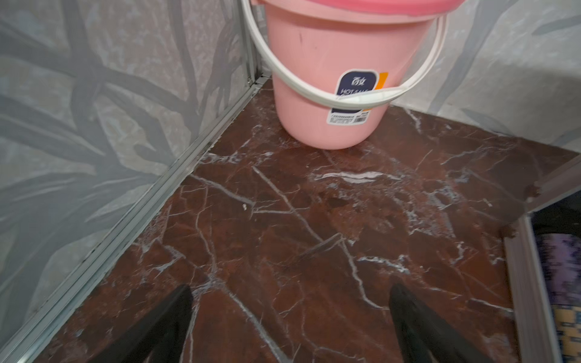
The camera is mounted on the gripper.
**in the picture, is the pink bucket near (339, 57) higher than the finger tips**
Yes.

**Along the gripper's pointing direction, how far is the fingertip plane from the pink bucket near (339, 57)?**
15.9 cm forward.

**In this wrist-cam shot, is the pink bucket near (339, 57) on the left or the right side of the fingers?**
right

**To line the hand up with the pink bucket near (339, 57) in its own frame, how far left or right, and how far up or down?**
4.8 cm right, 9.8 cm up.

